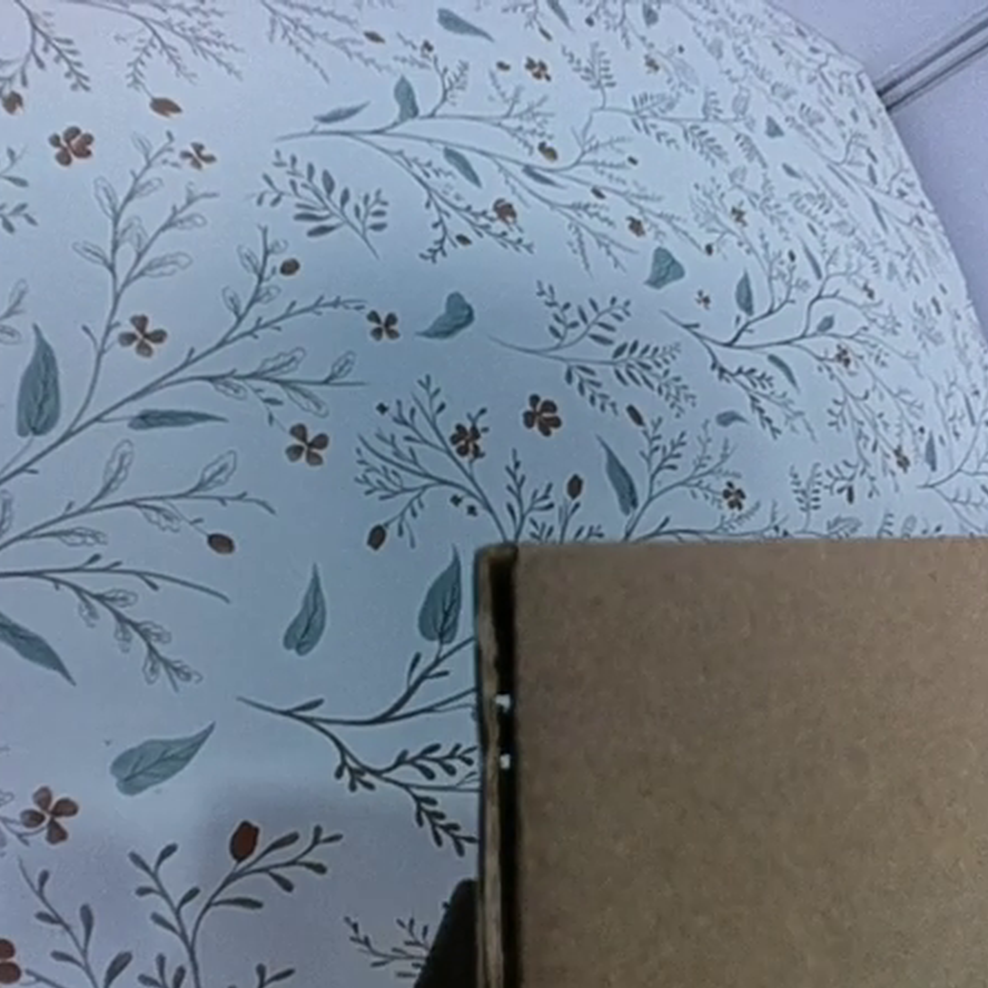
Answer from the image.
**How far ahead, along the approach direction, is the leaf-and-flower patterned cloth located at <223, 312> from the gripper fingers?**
Looks like 0.170 meters.

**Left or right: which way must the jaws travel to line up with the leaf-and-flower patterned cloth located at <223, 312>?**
Left.

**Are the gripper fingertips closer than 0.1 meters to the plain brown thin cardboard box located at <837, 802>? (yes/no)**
Yes.

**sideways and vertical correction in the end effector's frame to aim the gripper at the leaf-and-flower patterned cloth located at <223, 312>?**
It's 0.093 meters to the left and 0.054 meters up.

